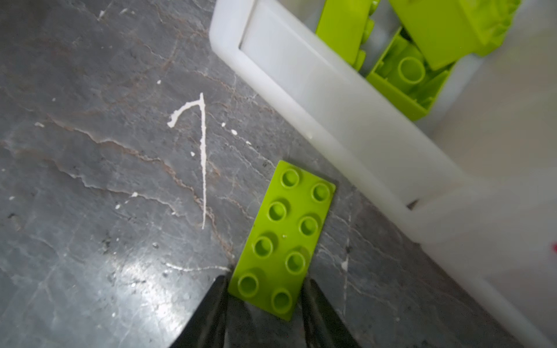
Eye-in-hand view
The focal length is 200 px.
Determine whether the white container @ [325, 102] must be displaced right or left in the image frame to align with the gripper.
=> Left
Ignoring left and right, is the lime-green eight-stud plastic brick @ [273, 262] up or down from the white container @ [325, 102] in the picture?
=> Down
